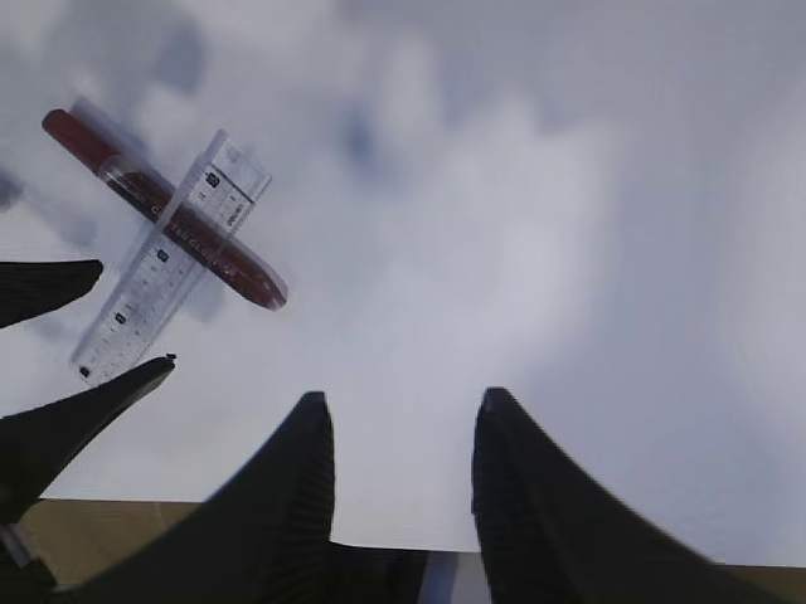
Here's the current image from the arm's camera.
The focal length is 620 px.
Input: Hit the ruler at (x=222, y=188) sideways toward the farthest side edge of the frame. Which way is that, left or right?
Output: right
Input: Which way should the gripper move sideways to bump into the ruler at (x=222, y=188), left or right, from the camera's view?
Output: left
